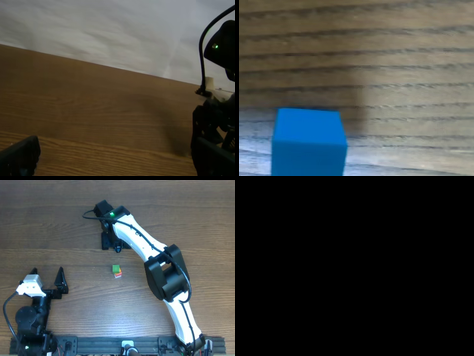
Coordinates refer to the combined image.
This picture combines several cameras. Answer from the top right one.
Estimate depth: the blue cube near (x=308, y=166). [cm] 9.0
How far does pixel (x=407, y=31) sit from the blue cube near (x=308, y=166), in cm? 6.5
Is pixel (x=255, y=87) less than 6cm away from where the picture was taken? no
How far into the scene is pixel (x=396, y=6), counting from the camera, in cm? 10.9
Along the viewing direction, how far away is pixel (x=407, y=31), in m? 0.113
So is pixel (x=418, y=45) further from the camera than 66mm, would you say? yes
